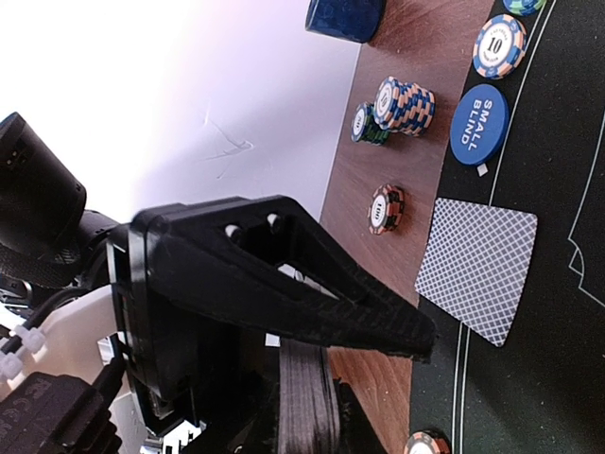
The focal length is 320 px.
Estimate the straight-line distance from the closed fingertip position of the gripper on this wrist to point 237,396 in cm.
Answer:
6.1

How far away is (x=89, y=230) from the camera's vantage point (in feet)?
0.466

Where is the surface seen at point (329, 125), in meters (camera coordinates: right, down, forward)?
(0.036, -0.162, 0.509)

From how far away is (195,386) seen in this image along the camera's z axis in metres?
0.110

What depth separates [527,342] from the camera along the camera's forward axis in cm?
10.8

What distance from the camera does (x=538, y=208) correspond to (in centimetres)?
11.5

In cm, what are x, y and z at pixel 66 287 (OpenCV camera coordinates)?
(-12.0, 3.1, 12.7)

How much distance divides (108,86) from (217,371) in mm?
527

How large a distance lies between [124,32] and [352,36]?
370 millimetres

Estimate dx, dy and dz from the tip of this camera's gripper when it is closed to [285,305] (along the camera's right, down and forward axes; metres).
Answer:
(-0.007, -0.035, -0.015)

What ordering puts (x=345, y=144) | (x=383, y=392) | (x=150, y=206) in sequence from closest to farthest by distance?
(x=383, y=392), (x=345, y=144), (x=150, y=206)

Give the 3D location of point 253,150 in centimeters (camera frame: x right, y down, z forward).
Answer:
(-8.9, -12.2, 51.9)

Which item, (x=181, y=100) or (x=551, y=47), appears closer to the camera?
(x=551, y=47)

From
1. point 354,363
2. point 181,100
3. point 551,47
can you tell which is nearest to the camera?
point 551,47

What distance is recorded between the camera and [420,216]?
0.220 meters

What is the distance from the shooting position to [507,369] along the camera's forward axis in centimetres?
11.5

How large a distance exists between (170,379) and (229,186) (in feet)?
1.535

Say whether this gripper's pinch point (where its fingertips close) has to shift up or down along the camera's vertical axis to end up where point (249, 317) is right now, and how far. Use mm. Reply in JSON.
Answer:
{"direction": "up", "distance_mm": 31}

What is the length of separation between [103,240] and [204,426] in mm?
101

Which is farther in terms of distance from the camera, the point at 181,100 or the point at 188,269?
the point at 181,100

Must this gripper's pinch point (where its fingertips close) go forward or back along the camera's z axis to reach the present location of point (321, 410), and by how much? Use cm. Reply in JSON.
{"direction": "back", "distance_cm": 2.5}

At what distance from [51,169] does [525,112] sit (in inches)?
8.78

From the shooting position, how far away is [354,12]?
33.4cm

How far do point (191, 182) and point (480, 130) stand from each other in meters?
0.480

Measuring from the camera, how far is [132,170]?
0.506m

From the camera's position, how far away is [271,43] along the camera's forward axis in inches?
17.67
